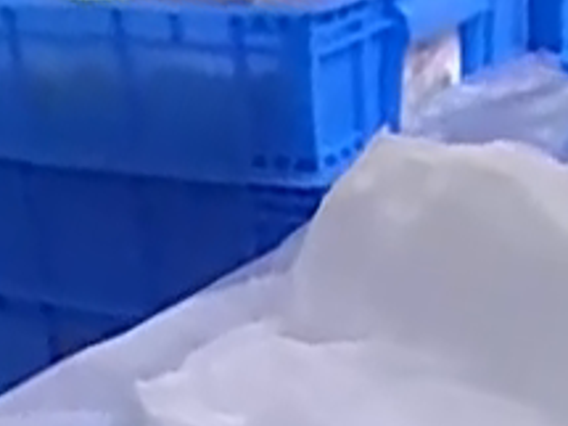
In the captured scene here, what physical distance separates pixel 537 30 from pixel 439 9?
12.7 centimetres

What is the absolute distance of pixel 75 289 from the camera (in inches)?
43.09

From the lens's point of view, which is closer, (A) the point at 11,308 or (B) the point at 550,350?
(B) the point at 550,350

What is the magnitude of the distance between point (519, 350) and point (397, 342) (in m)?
0.04

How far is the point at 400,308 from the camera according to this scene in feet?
1.74

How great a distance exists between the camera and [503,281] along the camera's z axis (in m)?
0.52

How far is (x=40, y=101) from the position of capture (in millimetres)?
1139

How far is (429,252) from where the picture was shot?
0.54 metres

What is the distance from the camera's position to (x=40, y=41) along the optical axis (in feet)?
3.69

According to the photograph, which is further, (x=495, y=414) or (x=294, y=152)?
(x=294, y=152)

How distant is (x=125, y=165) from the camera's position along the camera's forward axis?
42.06 inches

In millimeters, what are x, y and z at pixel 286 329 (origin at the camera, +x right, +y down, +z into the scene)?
(1, 39, 537)

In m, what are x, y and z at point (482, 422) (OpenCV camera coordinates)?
(0.061, 0.065, 0.502)

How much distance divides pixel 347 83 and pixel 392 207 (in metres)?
0.53

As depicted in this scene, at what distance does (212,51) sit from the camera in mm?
1005

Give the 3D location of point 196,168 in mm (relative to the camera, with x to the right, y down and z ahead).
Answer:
(-56, -29, 1024)

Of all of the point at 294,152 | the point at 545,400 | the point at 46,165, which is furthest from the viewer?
the point at 46,165

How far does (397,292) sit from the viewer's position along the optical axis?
534mm

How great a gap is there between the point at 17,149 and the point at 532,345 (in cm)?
69.7

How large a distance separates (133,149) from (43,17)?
0.386ft

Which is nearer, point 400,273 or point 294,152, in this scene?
point 400,273

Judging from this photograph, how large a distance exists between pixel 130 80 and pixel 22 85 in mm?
109

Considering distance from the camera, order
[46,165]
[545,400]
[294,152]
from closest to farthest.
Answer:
[545,400], [294,152], [46,165]
